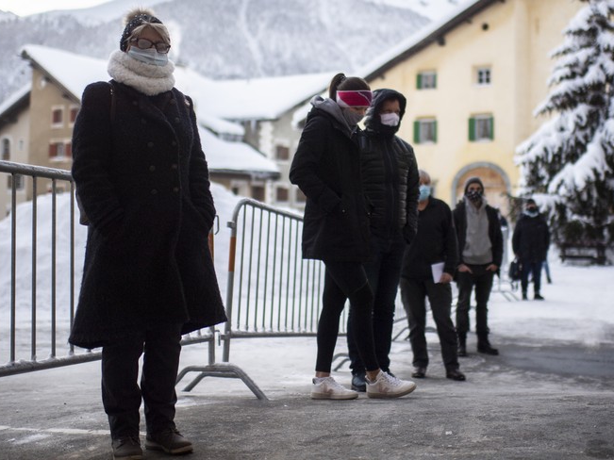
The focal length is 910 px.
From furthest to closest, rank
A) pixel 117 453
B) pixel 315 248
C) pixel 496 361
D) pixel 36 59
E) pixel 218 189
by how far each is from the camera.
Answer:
pixel 36 59 → pixel 218 189 → pixel 496 361 → pixel 315 248 → pixel 117 453

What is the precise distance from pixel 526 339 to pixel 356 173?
17.6 feet

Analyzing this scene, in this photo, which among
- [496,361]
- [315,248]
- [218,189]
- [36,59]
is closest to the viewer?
[315,248]

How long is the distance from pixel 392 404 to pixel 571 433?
1284mm

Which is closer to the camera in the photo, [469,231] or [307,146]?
[307,146]

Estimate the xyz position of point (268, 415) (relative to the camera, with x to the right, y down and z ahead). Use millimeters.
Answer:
(-190, 912, 4473)

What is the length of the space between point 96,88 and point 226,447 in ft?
5.05

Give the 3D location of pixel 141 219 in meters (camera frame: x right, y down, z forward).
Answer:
(-0.65, -0.04, 3.57)

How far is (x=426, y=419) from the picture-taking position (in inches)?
167

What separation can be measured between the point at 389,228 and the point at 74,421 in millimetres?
2300

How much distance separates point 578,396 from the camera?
5233 mm

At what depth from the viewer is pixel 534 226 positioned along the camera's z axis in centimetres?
1644

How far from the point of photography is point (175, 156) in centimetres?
370

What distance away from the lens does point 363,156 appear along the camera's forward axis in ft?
19.2

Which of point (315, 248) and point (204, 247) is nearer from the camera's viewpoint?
point (204, 247)

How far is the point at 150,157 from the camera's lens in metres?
3.63

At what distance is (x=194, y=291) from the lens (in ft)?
12.4

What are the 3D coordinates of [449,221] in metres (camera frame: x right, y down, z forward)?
(1.17, -0.07, 7.46)

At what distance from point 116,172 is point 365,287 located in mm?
2071

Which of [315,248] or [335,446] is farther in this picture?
[315,248]

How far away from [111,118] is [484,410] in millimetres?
2303

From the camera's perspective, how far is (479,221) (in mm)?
9499

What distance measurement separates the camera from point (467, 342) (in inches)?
389
